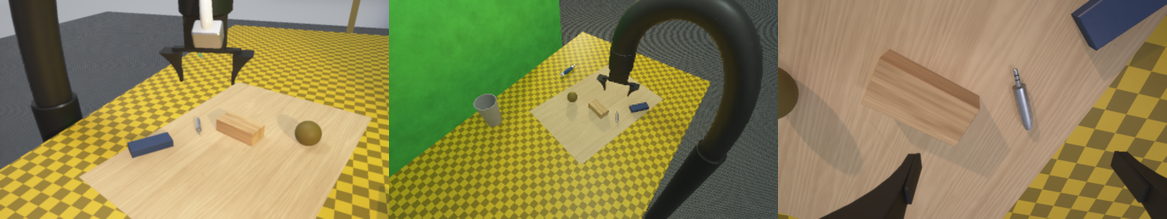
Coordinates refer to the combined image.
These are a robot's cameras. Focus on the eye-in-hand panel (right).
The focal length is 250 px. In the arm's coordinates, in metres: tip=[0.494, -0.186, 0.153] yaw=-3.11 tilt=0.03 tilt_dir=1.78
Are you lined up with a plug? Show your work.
Plug: pixel (1022, 102)
Going straight down, the gripper lands at: (995, 74)
Error right in the image ≈ 0.019 m
Error up in the image ≈ -0.019 m
Image right, in the arm's axes = (cos(yaw), sin(yaw)) = (cos(-3.11), sin(-3.11)) = (-1.000, -0.032)
Image up, in the arm's axes = (-sin(yaw), cos(yaw)) = (0.032, -1.000)
Move = error right × image right + error up × image up = 0.019 × (-1.000, -0.032) + (-0.019) × (0.032, -1.000) = (-0.020, 0.018) m
New position = tip + move = (0.494, -0.186) + (-0.020, 0.018) = (0.474, -0.168) m
Distance to move = √((-0.020)² + 0.018²) = 0.027 m
Lined up (within 0.02 m)? 0.027 ≥ 0.02, so no
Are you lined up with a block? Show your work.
Block: pixel (921, 98)
Going straight down, the gripper lands at: (995, 74)
Error right in the image ≈ -0.052 m
Error up in the image ≈ -0.007 m
Image right, in the arm's axes = (cos(yaw), sin(yaw)) = (cos(-3.11), sin(-3.11)) = (-1.000, -0.032)
Image up, in the arm's axes = (-sin(yaw), cos(yaw)) = (0.032, -1.000)
Move = error right × image right + error up × image up = -0.052 × (-1.000, -0.032) + (-0.007) × (0.032, -1.000) = (0.052, 0.009) m
New position = tip + move = (0.494, -0.186) + (0.052, 0.009) = (0.546, -0.177) m
Distance to move = √(0.052² + 0.009²) = 0.053 m
Lined up (within 0.02 m)? 0.053 ≥ 0.02, so no
